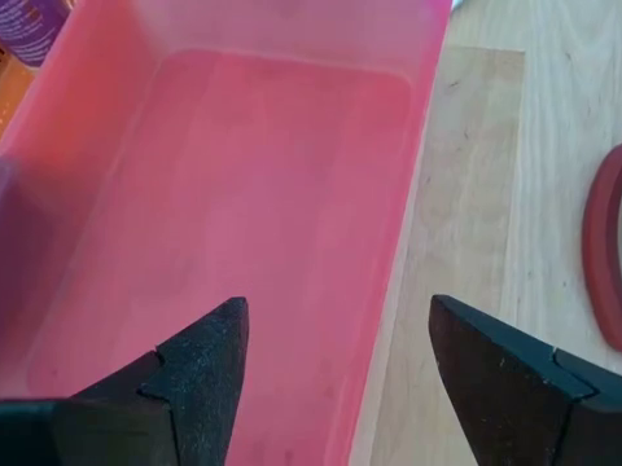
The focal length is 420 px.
Of the surface at 198,370 and the surface at 371,255, the more distant from the viewpoint is the surface at 371,255.
The camera sees the surface at 84,242 at a depth of 23.8 cm.
Straight-line distance, the surface at 84,242 to the surface at 193,439: 20.6 cm.
